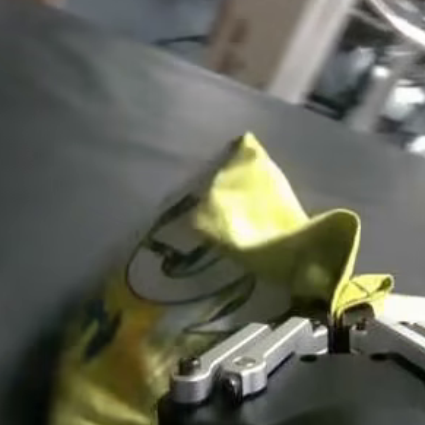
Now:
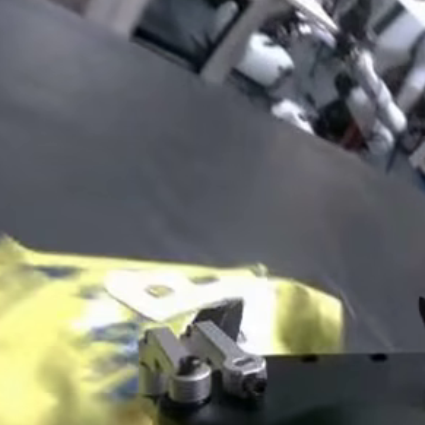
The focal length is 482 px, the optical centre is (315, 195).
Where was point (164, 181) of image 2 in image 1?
[315, 195]
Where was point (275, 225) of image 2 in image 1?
[397, 232]
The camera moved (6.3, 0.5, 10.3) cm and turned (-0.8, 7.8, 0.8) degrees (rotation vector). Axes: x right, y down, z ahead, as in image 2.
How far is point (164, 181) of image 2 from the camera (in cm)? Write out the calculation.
Match in image 1: (315, 195)
Lens distortion: small
Without the rotation = (315, 195) rotated by (0.8, -7.8, -0.8) degrees = (249, 189)
Disparity in x = 249 − 164 = 85 px
Pixels from centre = 249 − 315 = -66 px
Depth = (focal length × move right − pixels from centre × move ahead) ÷ disparity = (482 × 6.3 − (-66) × 10.3) ÷ 85 = (3036.6 − (-679.8)) ÷ 85 = 3716.4 ÷ 85 = 43.7 cm
